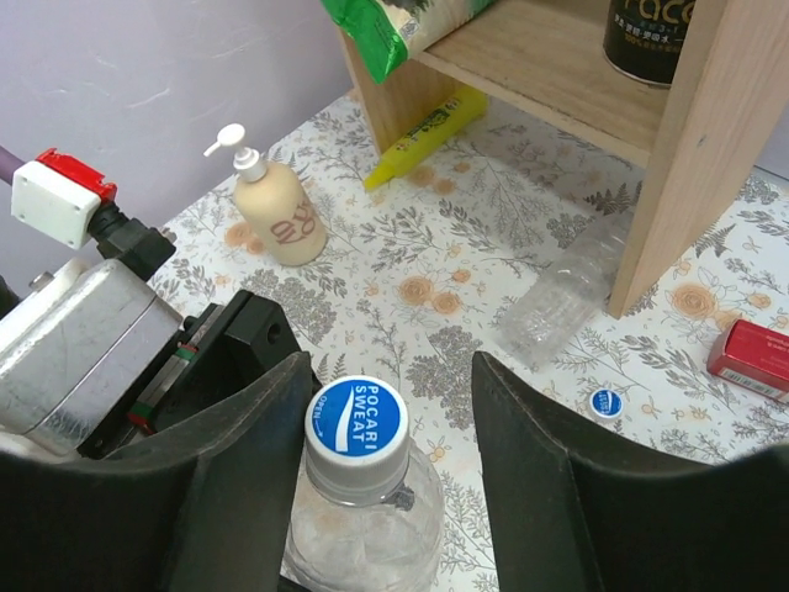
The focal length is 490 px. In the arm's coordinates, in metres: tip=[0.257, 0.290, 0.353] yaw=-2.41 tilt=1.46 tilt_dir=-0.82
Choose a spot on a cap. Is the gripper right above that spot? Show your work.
Cap: at (358, 416)
Spot straight below the gripper: (481, 528)
Error right in the image ≈ -0.007 m
Error up in the image ≈ -0.019 m (measured parallel to the ground, though from here the point appears above the landing spot)
Image right, in the arm's axes = (cos(yaw), sin(yaw)) = (cos(-2.41), sin(-2.41)) = (-0.744, -0.668)
Image up, in the arm's axes = (-sin(yaw), cos(yaw)) = (0.668, -0.744)
Move = error right × image right + error up × image up = -0.007 × (-0.744, -0.668) + (-0.019) × (0.668, -0.744) = (-0.007, 0.019) m
New position = tip + move = (0.257, 0.290) + (-0.007, 0.019) = (0.250, 0.309) m
Length of the move = √((-0.007)² + 0.019²) = 0.02025 m
Lined up (within 0.02 m)? 0.02025 ≥ 0.02, so no
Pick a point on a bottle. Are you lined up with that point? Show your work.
Bottle: at (273, 202)
Spot straight below the gripper: (481, 528)
Error right in the image ≈ -0.187 m
Error up in the image ≈ 0.317 m
Image right, in the arm's axes = (cos(yaw), sin(yaw)) = (cos(-2.41), sin(-2.41)) = (-0.744, -0.668)
Image up, in the arm's axes = (-sin(yaw), cos(yaw)) = (0.668, -0.744)
Move = error right × image right + error up × image up = -0.187 × (-0.744, -0.668) + 0.317 × (0.668, -0.744) = (0.351, -0.111) m
New position = tip + move = (0.257, 0.290) + (0.351, -0.111) = (0.608, 0.179) m
Length of the move = √(0.351² + (-0.111)²) = 0.368 m
Lined up (within 0.02 m)? 0.368 ≥ 0.02, so no
